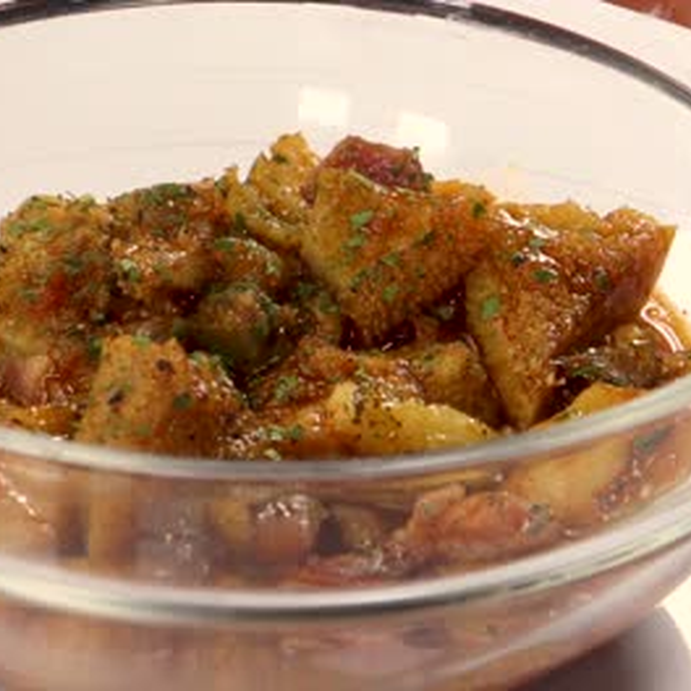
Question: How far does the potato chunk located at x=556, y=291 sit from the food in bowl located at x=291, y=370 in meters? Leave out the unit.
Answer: 0.043

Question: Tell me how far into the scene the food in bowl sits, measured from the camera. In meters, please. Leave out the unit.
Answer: 0.469

